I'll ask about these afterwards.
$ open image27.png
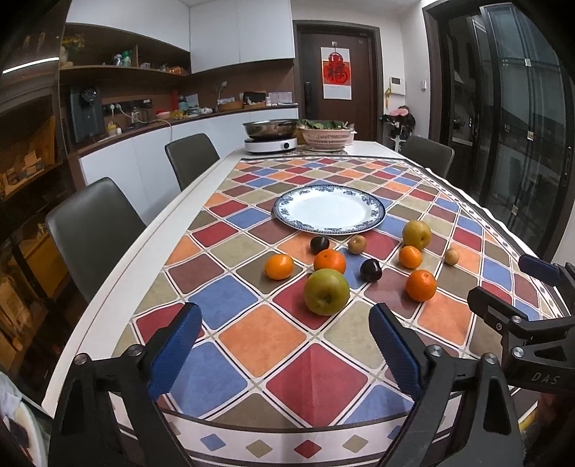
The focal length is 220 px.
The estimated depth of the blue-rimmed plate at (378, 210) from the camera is 15.5 inches.
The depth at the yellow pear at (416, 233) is 11.2 inches.
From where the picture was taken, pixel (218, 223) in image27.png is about 16.3 inches away.
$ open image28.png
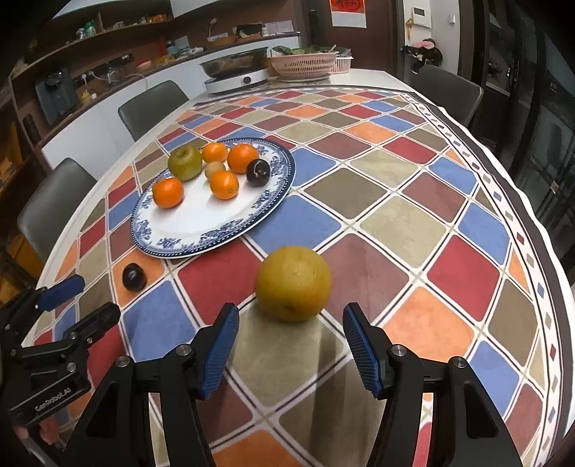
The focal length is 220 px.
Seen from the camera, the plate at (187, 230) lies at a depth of 8.3 inches.
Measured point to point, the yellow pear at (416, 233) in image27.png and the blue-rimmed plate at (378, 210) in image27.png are 4.8 inches apart.
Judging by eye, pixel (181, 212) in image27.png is 18.6 inches from the camera.
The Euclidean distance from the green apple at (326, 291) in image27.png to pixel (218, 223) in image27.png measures 11.1 inches.
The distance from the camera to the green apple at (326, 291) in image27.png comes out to 8.1 inches.
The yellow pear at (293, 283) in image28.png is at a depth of 4.7 inches.
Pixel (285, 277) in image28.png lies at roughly 4.8 inches from the camera.
